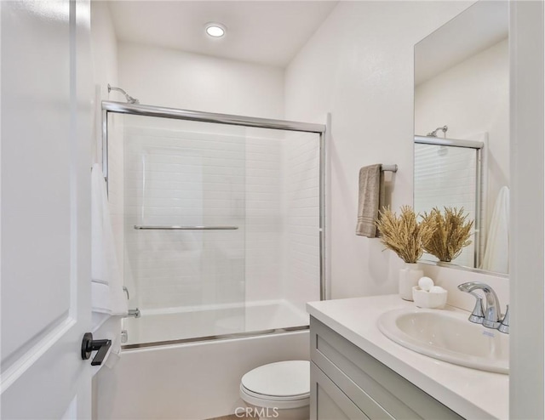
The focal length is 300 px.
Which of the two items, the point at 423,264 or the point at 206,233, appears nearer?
the point at 423,264

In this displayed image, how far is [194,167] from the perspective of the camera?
7.70ft

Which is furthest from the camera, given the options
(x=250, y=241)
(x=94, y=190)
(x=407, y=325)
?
(x=250, y=241)

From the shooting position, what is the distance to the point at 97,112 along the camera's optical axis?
5.77 feet

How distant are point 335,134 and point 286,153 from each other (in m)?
0.73

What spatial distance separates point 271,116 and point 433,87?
1952mm

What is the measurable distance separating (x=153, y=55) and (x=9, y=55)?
104 inches

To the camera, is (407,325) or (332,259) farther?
(332,259)

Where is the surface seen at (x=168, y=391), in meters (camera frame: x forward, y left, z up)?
(1.75, 0.61, -1.07)

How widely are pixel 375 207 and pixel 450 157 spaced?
0.45m

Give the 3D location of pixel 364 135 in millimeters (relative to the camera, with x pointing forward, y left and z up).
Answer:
(1829, -562, 458)

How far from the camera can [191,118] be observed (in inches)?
78.5

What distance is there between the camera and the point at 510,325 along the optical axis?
0.34 meters

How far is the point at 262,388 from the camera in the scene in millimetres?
1527

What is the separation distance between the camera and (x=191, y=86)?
2.81 metres

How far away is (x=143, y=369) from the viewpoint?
172 cm

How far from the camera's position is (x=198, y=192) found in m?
2.33

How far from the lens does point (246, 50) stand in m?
2.73

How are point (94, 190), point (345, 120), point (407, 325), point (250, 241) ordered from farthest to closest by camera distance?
1. point (250, 241)
2. point (345, 120)
3. point (94, 190)
4. point (407, 325)

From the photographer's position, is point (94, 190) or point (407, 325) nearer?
point (407, 325)

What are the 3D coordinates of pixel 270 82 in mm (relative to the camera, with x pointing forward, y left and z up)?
(3066, 22, 1320)

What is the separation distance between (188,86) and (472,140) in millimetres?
2439

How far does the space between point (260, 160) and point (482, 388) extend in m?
2.39
